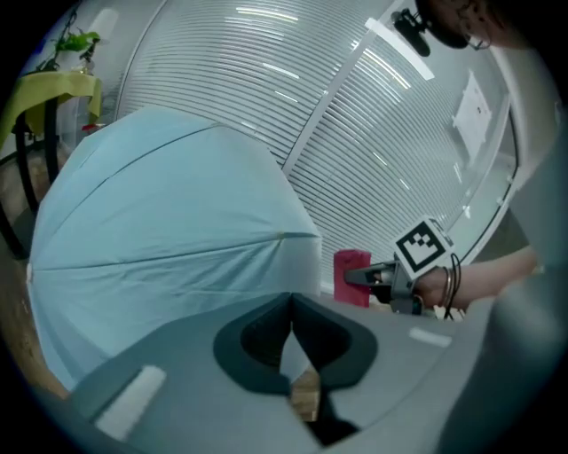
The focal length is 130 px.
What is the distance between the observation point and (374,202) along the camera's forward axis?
591 millimetres

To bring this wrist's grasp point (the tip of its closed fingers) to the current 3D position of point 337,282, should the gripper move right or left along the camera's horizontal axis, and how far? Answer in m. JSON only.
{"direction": "right", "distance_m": 0.101}

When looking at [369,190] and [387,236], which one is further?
[387,236]

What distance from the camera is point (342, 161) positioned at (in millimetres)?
509

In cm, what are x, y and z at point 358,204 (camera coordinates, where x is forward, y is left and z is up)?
(60.2, -35.6, 11.0)

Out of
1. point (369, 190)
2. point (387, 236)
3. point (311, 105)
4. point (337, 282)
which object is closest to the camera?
point (337, 282)

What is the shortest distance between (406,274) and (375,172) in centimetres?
54.8

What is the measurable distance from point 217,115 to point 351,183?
0.650 meters

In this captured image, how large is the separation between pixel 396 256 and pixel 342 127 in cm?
52.2

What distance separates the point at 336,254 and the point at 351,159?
448 mm

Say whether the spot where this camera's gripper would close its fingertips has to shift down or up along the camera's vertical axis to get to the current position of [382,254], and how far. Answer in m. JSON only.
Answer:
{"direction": "down", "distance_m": 0.133}

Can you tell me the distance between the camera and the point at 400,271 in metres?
0.147

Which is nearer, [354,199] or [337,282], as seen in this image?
[337,282]

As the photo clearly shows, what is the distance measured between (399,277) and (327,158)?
19.84 inches

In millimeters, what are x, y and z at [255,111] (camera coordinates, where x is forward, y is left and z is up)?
(422, 121, 455)

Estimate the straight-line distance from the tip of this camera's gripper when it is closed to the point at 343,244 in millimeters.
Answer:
692

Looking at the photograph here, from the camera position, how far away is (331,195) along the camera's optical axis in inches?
23.10

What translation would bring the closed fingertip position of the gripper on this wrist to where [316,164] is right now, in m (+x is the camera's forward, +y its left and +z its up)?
(0.411, -0.118, 0.314)

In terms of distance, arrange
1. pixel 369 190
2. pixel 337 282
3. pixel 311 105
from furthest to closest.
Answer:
1. pixel 369 190
2. pixel 311 105
3. pixel 337 282

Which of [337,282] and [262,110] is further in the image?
[262,110]

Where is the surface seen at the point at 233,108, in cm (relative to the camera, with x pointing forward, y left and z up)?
(41.3, 20.9, 47.5)

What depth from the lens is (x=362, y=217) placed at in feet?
2.087

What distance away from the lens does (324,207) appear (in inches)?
24.28

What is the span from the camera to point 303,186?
22.49 inches

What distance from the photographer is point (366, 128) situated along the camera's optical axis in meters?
0.424

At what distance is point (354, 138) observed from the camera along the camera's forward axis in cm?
45.8

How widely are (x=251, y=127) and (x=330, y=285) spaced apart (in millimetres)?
1056
